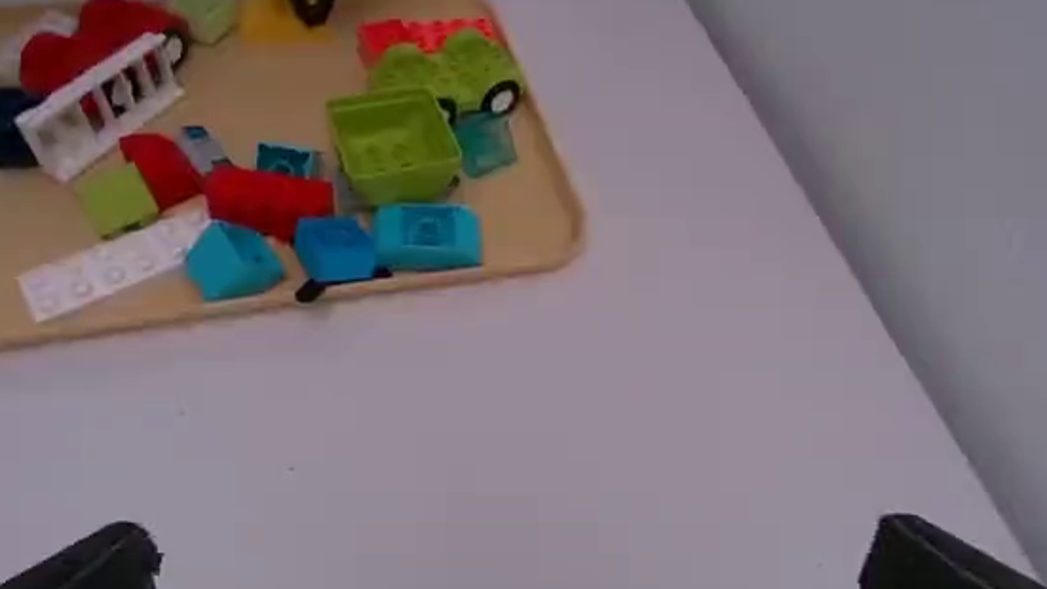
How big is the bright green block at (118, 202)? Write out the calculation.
Real size ≈ 3.5 cm
Edge pixels: (101, 169), (131, 228)
Size in pixels = √((131 − 101)² + (228 − 169)²) = 66 px
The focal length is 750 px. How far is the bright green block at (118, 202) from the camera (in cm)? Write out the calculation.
Depth = focal length × real size ÷ size in pixels = 750 × 3.5 ÷ 66 = 39.8 cm
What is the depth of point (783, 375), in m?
0.41
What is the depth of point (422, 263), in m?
0.41
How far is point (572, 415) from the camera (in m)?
0.38
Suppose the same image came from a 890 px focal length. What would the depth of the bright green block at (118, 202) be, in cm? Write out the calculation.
Depth = focal length × real size ÷ size in pixels = 890 × 3.5 ÷ 66 = 47.2 cm
